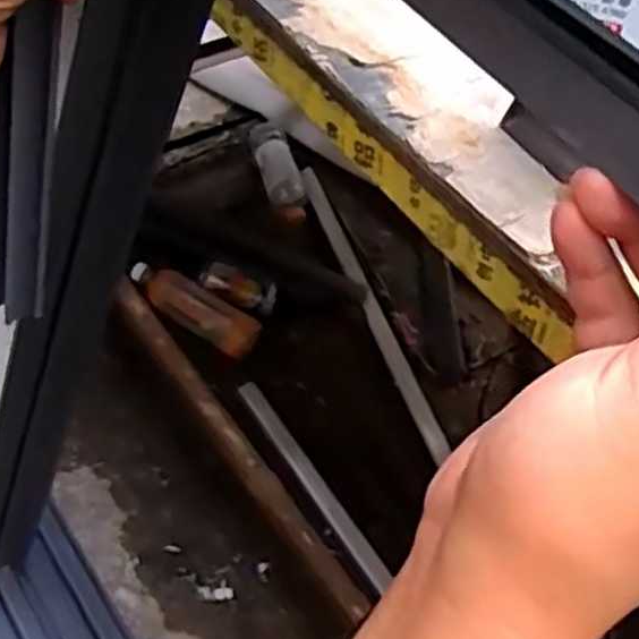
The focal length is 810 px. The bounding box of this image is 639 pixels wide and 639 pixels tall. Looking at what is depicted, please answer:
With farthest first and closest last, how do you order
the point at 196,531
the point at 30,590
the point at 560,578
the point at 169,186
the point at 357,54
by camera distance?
the point at 169,186 → the point at 196,531 → the point at 30,590 → the point at 357,54 → the point at 560,578

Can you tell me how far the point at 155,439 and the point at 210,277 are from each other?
259 millimetres

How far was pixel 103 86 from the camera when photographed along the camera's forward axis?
0.471 meters

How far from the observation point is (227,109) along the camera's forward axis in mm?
1487

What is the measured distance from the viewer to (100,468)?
1056 millimetres

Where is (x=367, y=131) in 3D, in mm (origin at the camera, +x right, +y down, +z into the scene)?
(27, -111, 485)

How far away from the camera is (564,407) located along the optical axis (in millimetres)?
229

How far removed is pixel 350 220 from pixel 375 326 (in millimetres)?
243

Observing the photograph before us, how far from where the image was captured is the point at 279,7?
51.1 centimetres

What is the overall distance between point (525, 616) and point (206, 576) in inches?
32.97

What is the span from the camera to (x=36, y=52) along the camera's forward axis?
1.296ft

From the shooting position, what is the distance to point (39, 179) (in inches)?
18.01

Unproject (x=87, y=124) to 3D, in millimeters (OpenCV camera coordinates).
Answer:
(-144, -122, 487)

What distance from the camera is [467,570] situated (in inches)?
9.52

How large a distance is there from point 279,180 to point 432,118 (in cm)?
90.4

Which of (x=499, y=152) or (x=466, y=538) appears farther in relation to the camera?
(x=499, y=152)

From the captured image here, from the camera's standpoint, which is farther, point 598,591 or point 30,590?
point 30,590

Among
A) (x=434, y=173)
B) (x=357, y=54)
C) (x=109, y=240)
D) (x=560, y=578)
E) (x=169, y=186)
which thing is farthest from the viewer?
(x=169, y=186)

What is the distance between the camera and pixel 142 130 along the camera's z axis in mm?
503

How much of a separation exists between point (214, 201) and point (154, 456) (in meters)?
0.469

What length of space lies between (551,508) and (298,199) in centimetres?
116.3

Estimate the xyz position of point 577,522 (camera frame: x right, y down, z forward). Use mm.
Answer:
(65, 52, 222)

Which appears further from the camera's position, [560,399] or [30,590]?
[30,590]
